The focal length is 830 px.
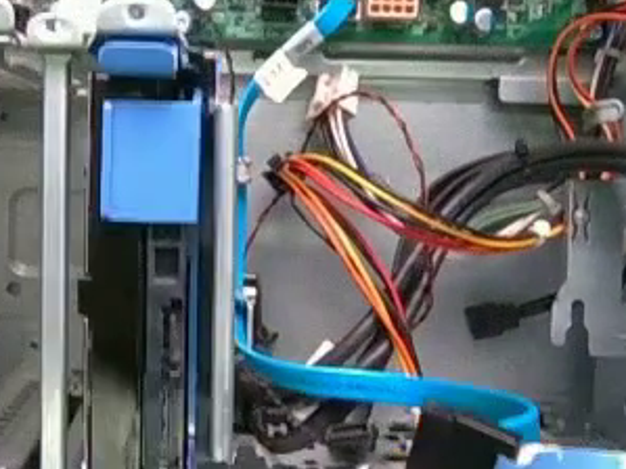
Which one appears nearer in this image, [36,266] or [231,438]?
[231,438]

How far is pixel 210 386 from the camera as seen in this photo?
0.642 ft

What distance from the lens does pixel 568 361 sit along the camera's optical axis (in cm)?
35.8

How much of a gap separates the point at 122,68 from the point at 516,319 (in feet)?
0.744

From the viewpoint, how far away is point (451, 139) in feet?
1.114

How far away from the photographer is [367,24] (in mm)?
319

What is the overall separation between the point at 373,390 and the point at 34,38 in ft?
0.426

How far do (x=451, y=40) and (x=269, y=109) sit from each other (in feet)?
0.247

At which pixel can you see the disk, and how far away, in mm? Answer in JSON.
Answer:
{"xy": [153, 340], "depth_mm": 186}

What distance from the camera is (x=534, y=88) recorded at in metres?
0.333

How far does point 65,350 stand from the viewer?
18.4 cm

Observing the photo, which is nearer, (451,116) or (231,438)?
(231,438)

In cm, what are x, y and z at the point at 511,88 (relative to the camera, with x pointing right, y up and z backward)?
(7.7, 5.7, -33.2)

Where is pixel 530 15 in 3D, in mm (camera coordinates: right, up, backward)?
(83, 85, -327)

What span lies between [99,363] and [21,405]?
113 millimetres

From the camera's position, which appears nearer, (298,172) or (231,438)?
(231,438)

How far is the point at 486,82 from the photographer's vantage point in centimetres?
33.8

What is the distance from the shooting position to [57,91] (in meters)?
0.176
